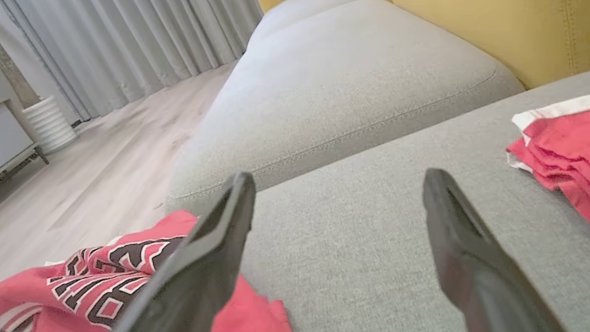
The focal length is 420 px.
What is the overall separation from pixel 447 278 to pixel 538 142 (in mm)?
205

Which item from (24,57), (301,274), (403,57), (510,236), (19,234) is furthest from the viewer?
(24,57)

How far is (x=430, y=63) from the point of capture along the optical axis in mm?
600

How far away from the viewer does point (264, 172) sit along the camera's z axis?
58.6 centimetres

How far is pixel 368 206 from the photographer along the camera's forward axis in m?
0.310

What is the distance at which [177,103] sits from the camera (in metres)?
2.967

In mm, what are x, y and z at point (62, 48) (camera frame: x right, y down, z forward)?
(-1948, -990, 3629)

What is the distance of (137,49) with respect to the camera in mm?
3627

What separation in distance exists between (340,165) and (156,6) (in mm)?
3538

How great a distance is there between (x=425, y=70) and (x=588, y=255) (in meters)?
0.433

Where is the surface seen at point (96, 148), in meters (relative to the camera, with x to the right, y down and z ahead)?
(-1.250, -0.115, 2.757)

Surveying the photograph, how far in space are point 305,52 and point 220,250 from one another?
87.1cm

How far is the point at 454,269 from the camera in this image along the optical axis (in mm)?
81

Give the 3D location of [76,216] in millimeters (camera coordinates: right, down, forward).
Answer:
(-885, 205, 1784)

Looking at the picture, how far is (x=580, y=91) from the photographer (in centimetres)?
35.4

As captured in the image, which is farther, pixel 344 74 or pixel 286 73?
pixel 286 73

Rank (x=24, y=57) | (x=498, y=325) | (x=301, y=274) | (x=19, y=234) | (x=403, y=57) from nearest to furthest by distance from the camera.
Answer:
1. (x=498, y=325)
2. (x=301, y=274)
3. (x=403, y=57)
4. (x=19, y=234)
5. (x=24, y=57)

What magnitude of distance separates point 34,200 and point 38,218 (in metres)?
0.340

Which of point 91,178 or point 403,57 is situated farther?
point 91,178

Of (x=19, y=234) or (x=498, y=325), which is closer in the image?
(x=498, y=325)

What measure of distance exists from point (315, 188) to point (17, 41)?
3.962m

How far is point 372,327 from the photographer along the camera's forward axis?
21.4 centimetres

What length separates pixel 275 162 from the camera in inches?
23.04
